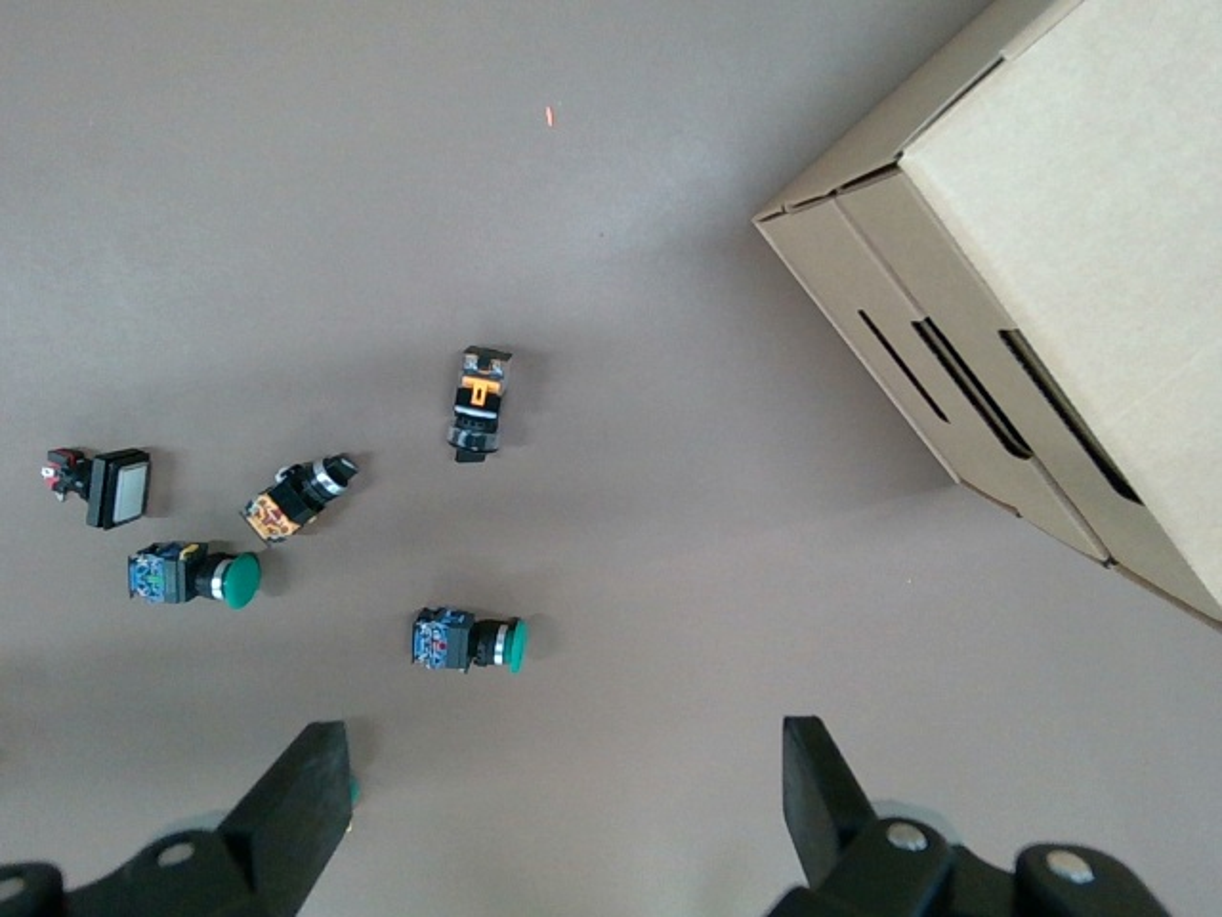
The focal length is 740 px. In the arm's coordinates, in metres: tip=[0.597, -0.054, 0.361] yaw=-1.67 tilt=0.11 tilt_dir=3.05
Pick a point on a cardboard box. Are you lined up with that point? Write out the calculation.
Cardboard box: at (1007, 237)
Going straight down, the gripper lands at: (594, 430)
Error right in the image ≈ 0.147 m
Error up in the image ≈ 0.112 m
Image right, in the arm's axes = (cos(yaw), sin(yaw)) = (cos(-1.67), sin(-1.67)) = (-0.099, -0.995)
Image up, in the arm's axes = (-sin(yaw), cos(yaw)) = (0.995, -0.099)
Move = error right × image right + error up × image up = 0.147 × (-0.099, -0.995) + 0.112 × (0.995, -0.099) = (0.097, -0.157) m
New position = tip + move = (0.597, -0.054) + (0.097, -0.157) = (0.694, -0.211) m
Length of the move = √(0.097² + (-0.157)²) = 0.185 m
Lined up (within 0.02 m)? 0.185 ≥ 0.02, so no
